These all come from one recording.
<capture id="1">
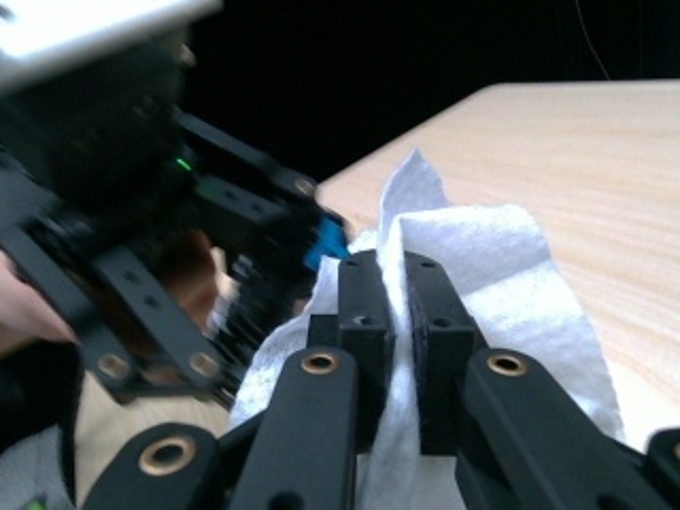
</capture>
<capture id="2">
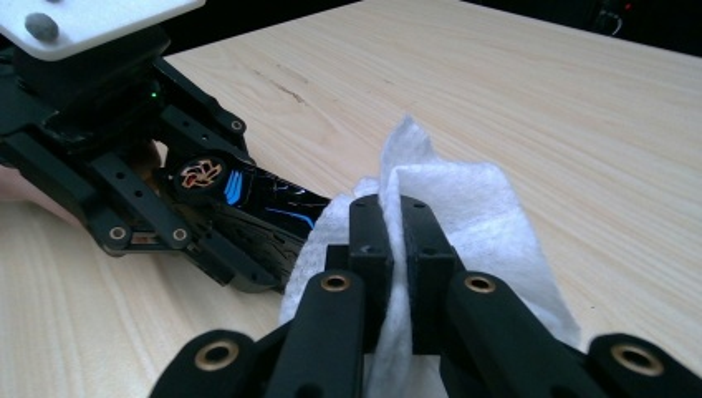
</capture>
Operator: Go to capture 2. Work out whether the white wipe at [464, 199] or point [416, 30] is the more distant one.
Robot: point [416, 30]
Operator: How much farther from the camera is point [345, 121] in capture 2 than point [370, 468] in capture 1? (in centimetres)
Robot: 22.0
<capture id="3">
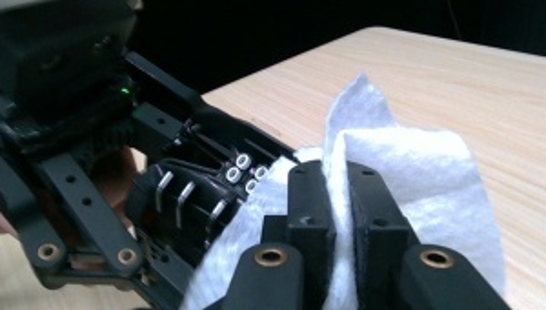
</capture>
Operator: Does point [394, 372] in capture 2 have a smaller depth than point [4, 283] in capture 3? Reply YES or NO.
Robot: YES.
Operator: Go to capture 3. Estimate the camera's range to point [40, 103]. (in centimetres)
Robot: 13.8
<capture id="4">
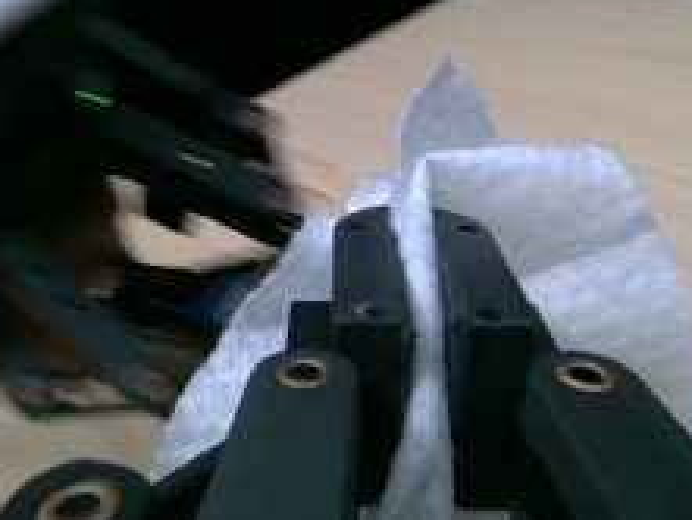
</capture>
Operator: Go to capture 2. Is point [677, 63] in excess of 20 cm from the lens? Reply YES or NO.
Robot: YES.
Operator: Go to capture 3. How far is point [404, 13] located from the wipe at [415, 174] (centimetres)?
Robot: 130.9
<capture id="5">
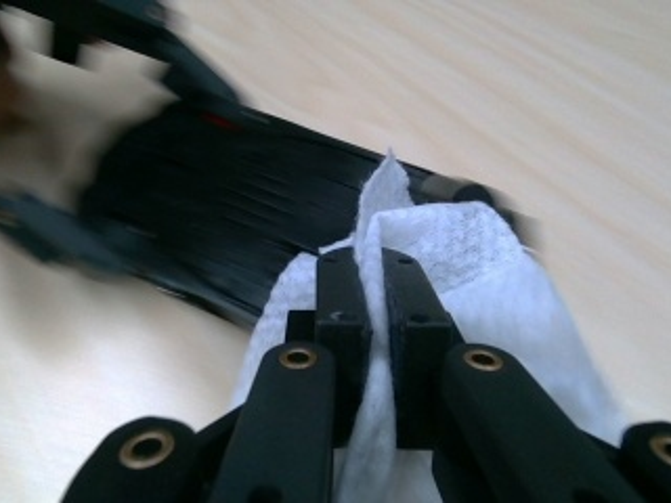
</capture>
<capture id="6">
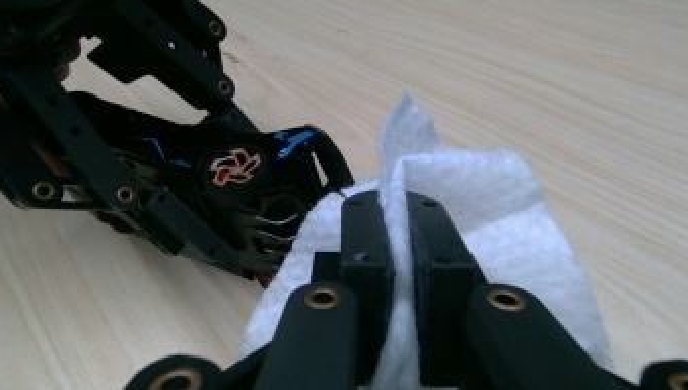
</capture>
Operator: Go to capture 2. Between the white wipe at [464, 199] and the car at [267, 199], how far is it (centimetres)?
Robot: 8.0
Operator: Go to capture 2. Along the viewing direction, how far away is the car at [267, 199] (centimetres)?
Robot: 15.3
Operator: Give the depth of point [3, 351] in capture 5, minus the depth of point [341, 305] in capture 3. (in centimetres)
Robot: 7.0
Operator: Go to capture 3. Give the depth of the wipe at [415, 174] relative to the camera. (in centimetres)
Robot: 12.9
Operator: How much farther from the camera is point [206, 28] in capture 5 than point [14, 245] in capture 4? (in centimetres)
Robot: 11.9
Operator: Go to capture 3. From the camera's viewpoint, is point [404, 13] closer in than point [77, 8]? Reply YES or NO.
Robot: NO.
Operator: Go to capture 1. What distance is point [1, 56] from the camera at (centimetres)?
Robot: 8.7
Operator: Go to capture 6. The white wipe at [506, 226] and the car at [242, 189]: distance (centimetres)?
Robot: 8.7
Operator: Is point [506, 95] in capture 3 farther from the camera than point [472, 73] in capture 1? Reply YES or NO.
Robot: NO.
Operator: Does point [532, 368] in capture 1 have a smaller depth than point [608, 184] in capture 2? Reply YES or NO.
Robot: YES.
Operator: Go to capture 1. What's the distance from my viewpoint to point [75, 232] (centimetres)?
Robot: 12.9
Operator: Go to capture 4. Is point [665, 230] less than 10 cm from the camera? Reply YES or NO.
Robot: NO.
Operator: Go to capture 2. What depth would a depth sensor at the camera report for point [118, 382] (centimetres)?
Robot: 15.0
